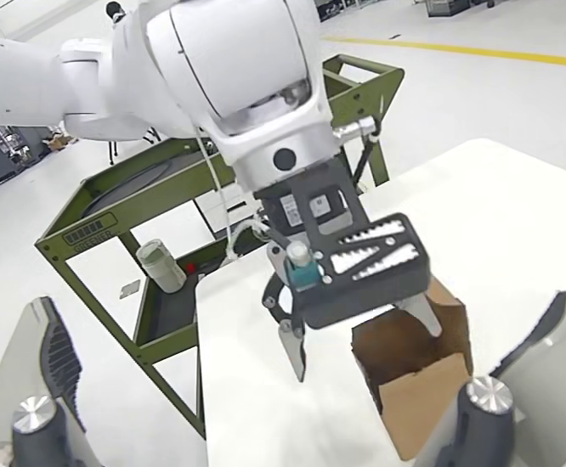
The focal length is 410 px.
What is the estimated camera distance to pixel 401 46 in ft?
13.18

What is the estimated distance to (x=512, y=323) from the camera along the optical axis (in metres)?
0.43

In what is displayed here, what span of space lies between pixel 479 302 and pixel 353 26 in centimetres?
567.1

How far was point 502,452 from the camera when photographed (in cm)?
6.7

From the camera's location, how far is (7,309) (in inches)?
93.20

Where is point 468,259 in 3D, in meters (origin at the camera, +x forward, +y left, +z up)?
(0.531, -0.235, -0.038)

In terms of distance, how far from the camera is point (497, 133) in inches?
83.67

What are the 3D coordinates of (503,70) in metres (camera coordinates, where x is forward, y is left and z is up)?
(2.718, -1.392, 1.029)

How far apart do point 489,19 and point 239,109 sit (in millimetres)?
4262

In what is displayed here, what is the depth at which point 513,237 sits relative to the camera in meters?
0.53

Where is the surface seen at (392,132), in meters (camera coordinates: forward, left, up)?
(2.600, -0.639, 0.596)

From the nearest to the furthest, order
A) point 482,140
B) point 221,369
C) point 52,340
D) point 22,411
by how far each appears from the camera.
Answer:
point 22,411 → point 52,340 → point 221,369 → point 482,140

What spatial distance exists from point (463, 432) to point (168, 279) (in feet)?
3.48

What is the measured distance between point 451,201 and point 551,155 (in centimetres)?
149.0

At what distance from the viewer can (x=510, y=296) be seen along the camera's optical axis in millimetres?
458

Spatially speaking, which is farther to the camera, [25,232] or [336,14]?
[336,14]

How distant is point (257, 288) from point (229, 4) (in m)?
0.48

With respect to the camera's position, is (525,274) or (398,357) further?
(525,274)

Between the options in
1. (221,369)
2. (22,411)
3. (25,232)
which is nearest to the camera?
(22,411)

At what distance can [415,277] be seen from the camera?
0.19 m

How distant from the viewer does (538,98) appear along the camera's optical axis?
225.7 centimetres

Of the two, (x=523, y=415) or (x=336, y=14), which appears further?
(x=336, y=14)

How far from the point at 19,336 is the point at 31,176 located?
5.76m
